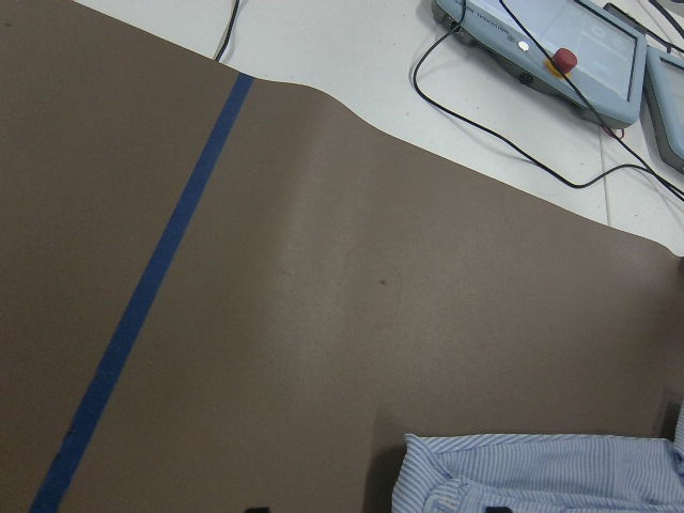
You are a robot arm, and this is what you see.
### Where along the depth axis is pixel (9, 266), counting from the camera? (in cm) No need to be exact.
23

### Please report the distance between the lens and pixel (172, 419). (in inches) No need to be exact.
9

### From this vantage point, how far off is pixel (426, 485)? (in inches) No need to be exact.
9

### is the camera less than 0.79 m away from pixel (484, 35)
yes

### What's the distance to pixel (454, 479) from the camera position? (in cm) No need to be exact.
24

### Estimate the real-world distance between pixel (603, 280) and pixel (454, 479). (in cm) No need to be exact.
20

